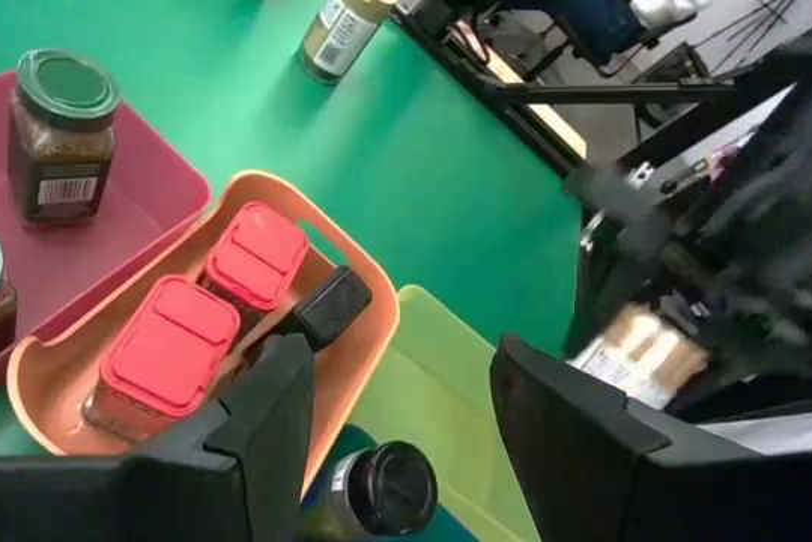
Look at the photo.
Do you know how wide the dark jar at pixel 66,97 is? A rough figure will do. Answer in a sentence.
A grasp on the dark jar at pixel 66,97 requires a jaw opening of about 5 cm.

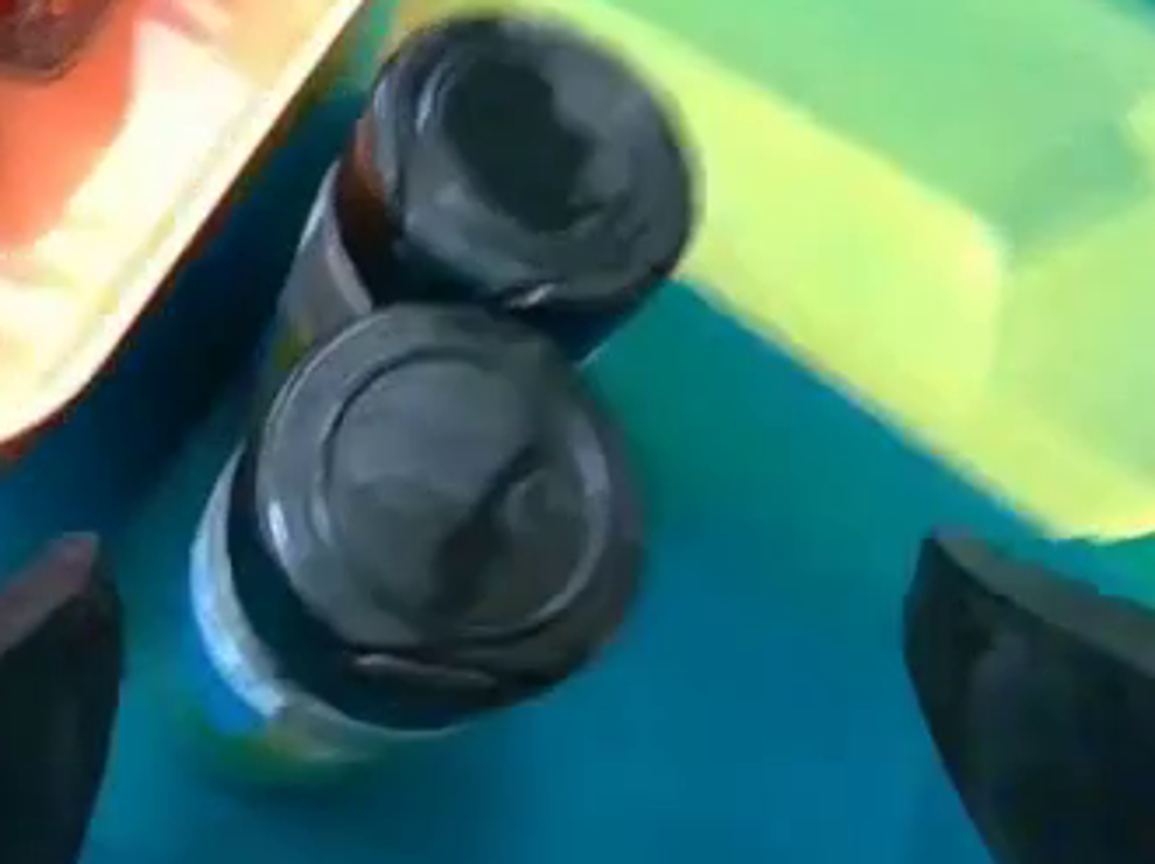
Do you know how wide the lid at pixel 435,519 is? A rough figure will do. Answer in a sentence.
A grasp on the lid at pixel 435,519 requires a jaw opening of about 4 cm.

